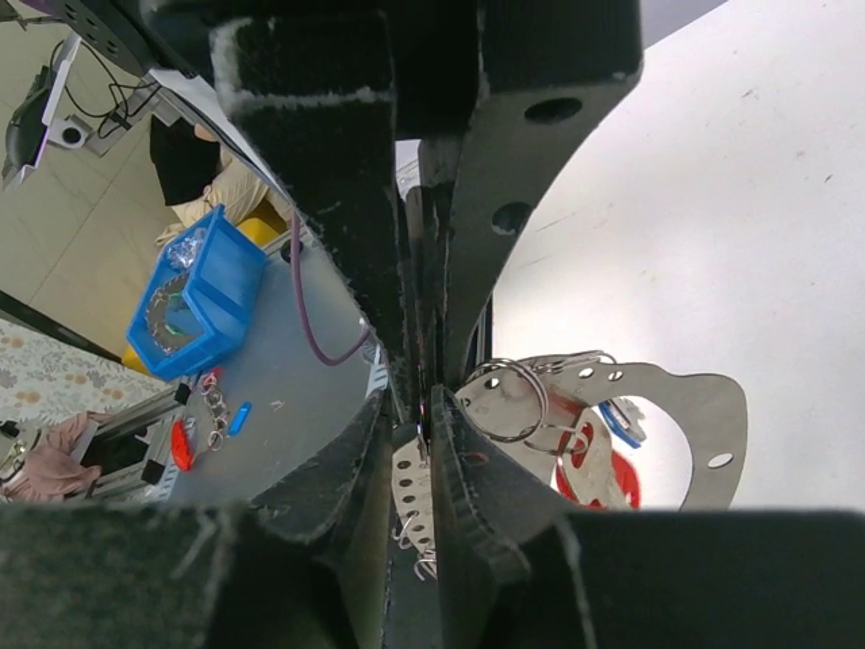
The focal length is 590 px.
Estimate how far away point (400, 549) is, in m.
0.454
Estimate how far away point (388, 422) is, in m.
0.122
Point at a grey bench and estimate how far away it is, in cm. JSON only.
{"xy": [295, 352], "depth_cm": 74.3}
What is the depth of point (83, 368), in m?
2.402
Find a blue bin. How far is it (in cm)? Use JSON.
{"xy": [189, 306], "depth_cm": 81.2}
